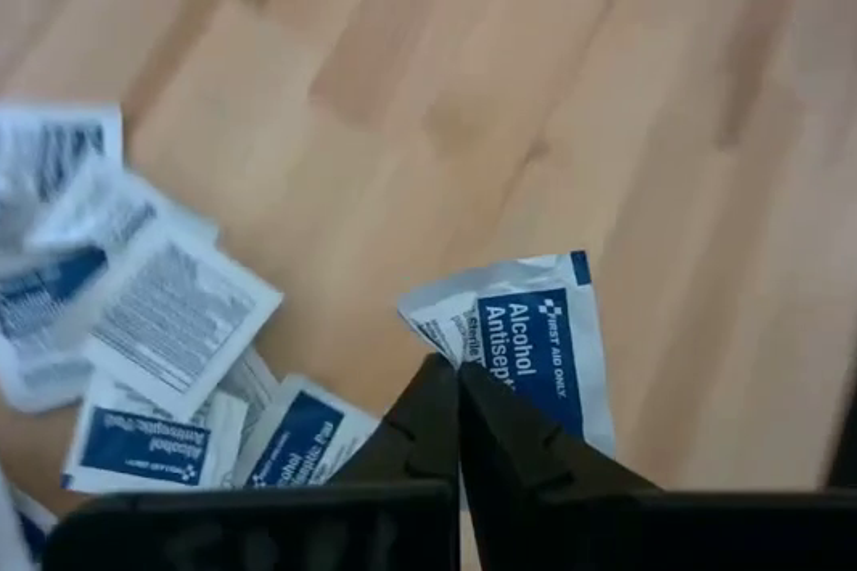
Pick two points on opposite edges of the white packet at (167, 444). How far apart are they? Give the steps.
Actual span ≈ 4.8 cm
Edge pixels: (76, 430), (234, 455)
Span in the image = √((234 - 76)² + (455 - 430)²) = 160 px
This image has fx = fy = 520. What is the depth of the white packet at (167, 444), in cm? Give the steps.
Depth = focal length · actual span / span in the image = 520 · 4.8 / 160 = 15.6 cm
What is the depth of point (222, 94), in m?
0.19
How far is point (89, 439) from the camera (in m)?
0.16
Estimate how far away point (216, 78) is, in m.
0.19
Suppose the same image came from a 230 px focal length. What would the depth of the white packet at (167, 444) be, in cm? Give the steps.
Depth = focal length · actual span / span in the image = 230 · 4.8 / 160 = 6.9 cm
